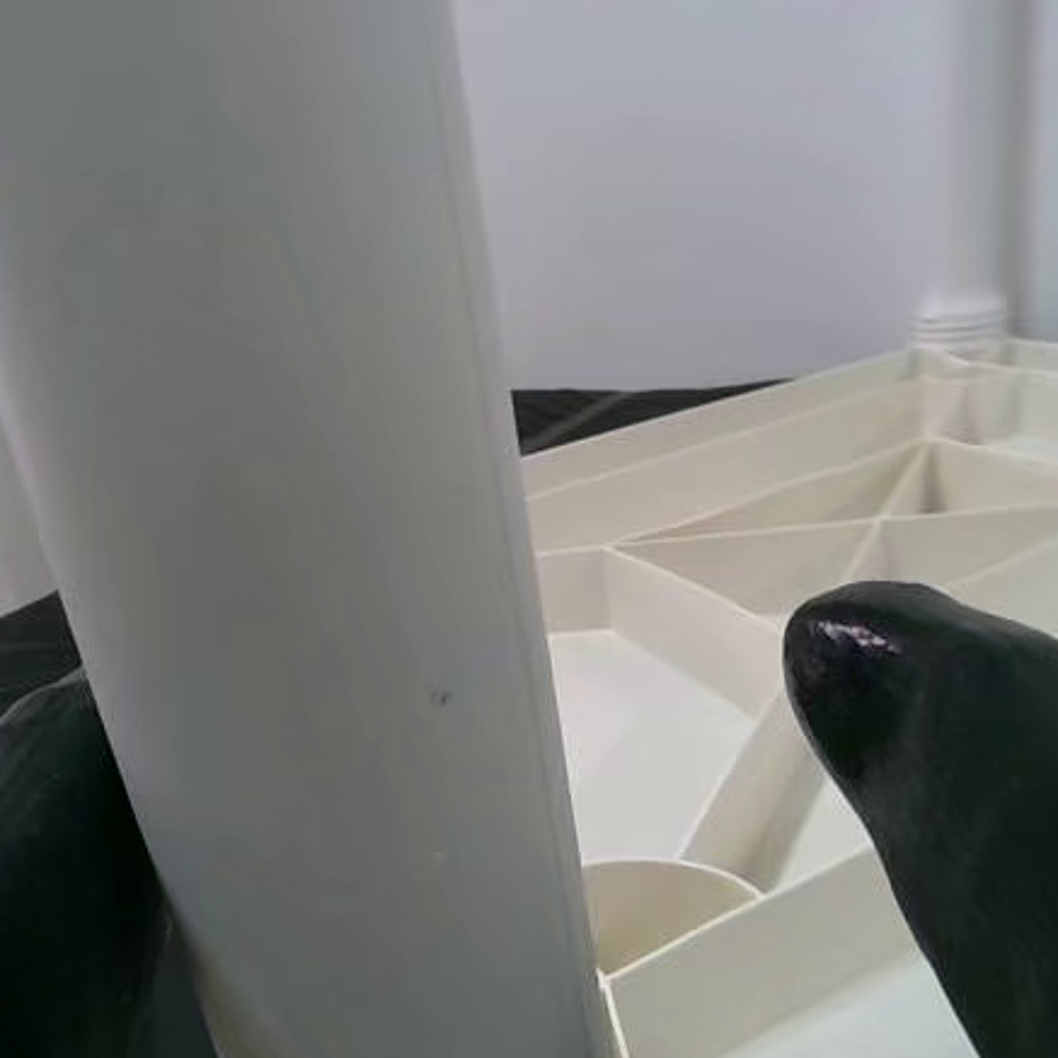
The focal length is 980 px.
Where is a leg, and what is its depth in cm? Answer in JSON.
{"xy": [282, 533], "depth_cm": 6.1}
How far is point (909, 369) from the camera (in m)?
0.551
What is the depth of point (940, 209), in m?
0.573
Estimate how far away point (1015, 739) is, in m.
0.068
